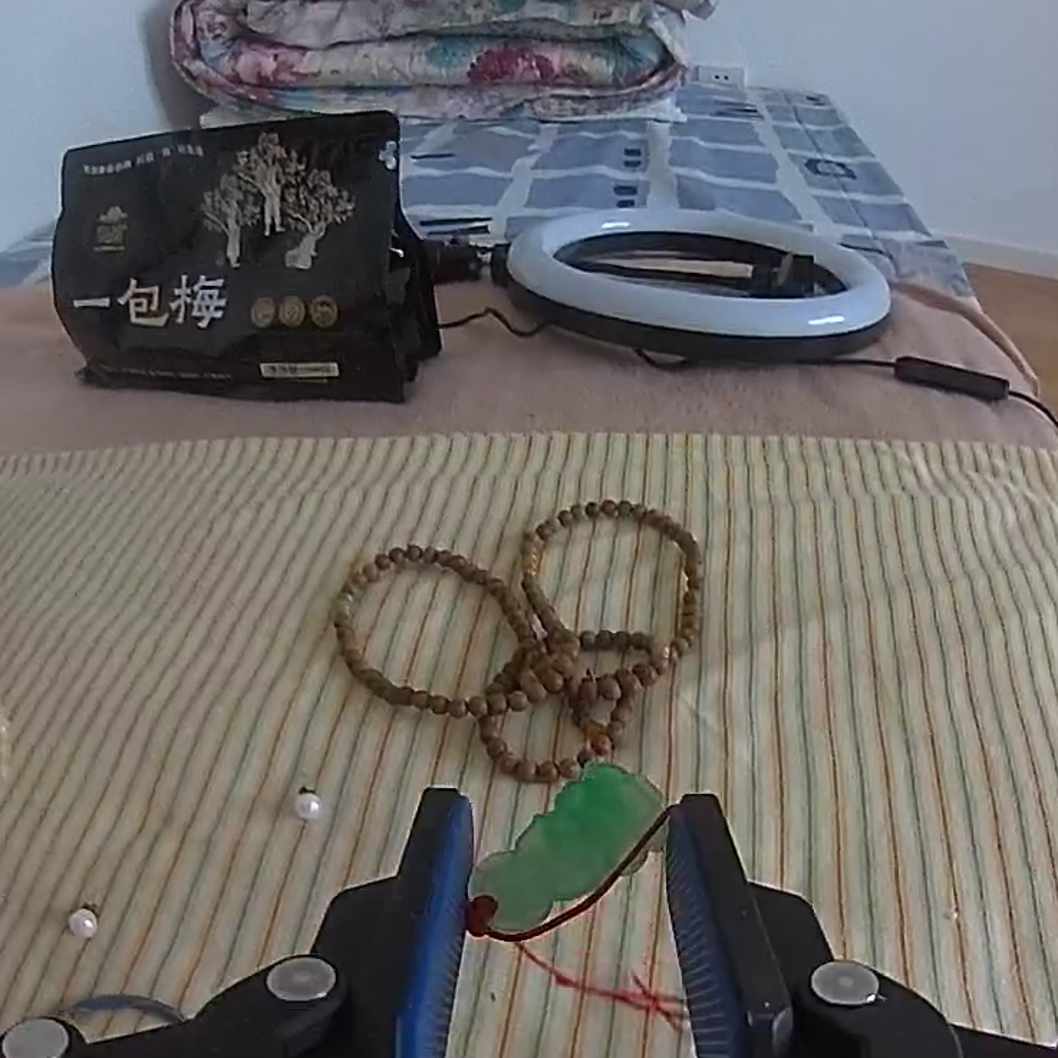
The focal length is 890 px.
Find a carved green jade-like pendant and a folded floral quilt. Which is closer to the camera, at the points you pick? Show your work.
Carved green jade-like pendant: at (573, 844), depth ~ 12.2 cm
Folded floral quilt: at (444, 5), depth ~ 98.4 cm
Compare the depths: 12.2 < 98.4
Answer: carved green jade-like pendant
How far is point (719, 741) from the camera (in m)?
0.281
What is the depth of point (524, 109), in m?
1.070
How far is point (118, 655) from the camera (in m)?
0.313
